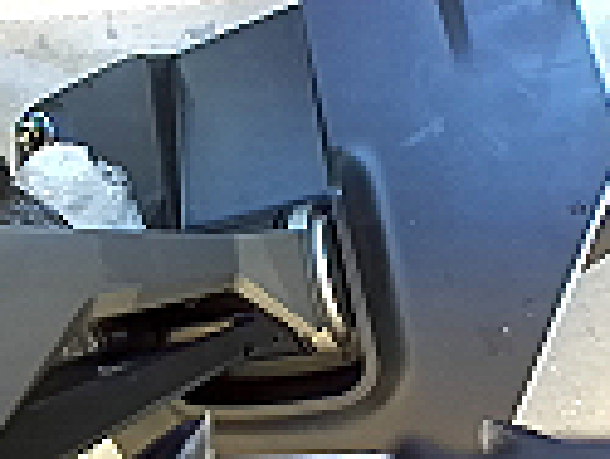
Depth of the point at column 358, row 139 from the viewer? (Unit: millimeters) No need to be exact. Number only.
406
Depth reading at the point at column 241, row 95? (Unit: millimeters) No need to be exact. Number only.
492
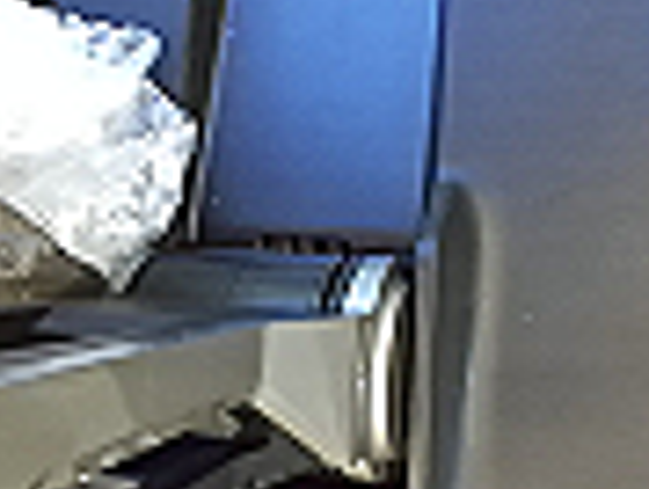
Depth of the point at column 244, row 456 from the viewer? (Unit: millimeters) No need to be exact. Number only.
267
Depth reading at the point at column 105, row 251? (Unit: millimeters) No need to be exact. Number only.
367
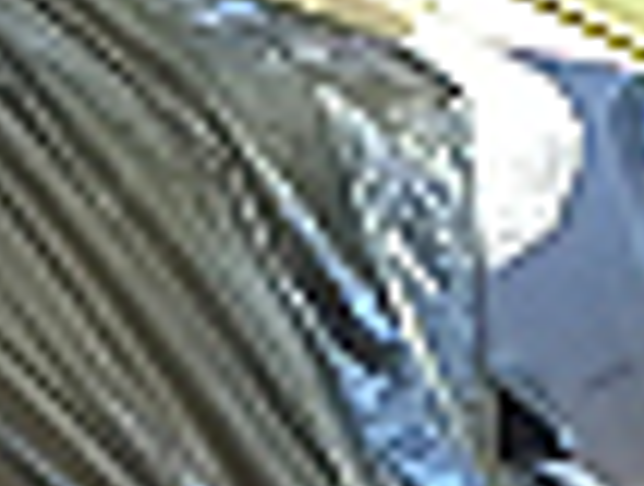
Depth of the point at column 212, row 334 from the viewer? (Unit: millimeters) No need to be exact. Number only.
142
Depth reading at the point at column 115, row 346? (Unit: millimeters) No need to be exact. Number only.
137
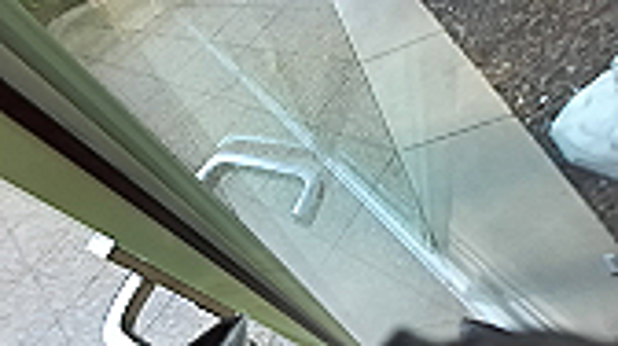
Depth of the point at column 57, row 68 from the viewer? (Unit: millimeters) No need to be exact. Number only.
192
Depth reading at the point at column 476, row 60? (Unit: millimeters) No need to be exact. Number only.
1528
